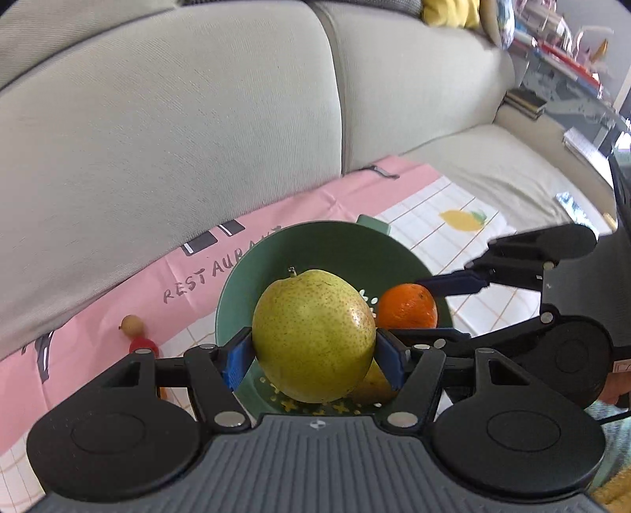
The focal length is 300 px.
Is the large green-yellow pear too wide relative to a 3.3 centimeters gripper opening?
yep

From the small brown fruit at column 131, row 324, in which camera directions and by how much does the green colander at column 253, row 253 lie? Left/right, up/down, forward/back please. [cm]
right by 13.9 centimeters, up by 7.2 centimeters, back by 1.1 centimeters

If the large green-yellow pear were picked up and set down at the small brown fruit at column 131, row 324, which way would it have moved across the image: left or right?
left

